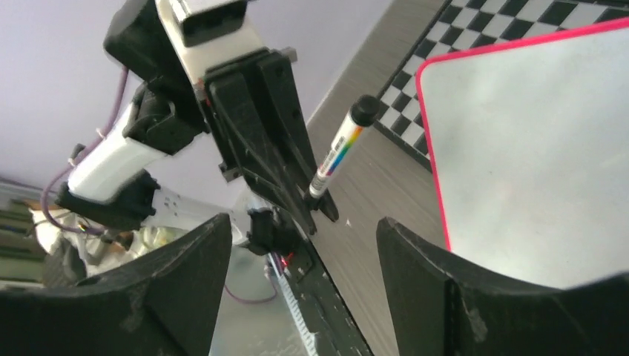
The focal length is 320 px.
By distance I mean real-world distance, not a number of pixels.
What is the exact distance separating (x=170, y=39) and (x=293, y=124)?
0.376ft

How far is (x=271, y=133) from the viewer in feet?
0.77

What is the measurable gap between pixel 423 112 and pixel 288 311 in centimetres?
53.3

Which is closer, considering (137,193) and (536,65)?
(536,65)

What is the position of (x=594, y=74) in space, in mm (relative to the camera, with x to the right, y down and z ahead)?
(206, -78, 231)

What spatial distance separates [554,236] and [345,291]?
0.38m

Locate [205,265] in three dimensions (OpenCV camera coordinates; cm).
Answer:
(-3.6, 2.9, 11.0)

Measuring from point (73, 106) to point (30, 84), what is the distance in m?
0.08

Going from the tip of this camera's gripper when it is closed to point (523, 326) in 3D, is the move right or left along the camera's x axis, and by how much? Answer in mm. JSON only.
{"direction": "right", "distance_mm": 38}

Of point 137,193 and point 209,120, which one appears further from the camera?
point 137,193

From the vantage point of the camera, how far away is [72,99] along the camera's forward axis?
684 millimetres

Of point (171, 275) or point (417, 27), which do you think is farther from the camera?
point (417, 27)

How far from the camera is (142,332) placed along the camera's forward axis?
7.0 cm

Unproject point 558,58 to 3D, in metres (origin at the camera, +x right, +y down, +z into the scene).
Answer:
(0.189, -0.094, 0.241)

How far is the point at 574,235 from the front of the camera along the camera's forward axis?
0.966ft

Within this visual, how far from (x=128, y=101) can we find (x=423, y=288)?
0.82 m

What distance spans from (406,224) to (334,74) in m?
0.47

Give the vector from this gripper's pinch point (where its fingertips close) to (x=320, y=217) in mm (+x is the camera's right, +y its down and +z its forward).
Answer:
(26, 62, 575)

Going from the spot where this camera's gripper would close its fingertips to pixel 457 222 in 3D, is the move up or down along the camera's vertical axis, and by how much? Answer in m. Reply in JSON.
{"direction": "down", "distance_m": 0.031}

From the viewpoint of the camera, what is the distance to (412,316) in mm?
101

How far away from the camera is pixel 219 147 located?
250mm

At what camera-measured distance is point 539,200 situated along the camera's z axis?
0.997 feet

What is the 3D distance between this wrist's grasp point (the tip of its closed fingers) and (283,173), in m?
0.08

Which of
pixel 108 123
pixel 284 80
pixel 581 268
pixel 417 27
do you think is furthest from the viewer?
pixel 108 123

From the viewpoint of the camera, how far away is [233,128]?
0.708 feet

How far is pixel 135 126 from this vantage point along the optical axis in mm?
322

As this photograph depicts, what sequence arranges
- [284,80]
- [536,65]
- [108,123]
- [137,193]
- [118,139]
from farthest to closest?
[108,123]
[137,193]
[118,139]
[536,65]
[284,80]
